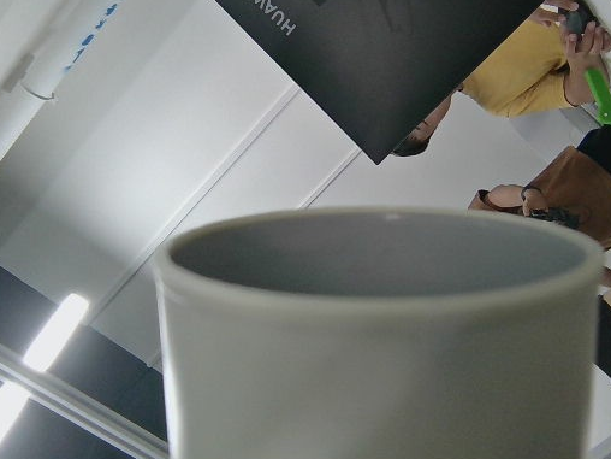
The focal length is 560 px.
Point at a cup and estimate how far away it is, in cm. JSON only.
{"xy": [371, 347], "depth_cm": 7.5}
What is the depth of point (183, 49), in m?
2.512
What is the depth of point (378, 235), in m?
0.131
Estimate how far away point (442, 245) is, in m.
0.130
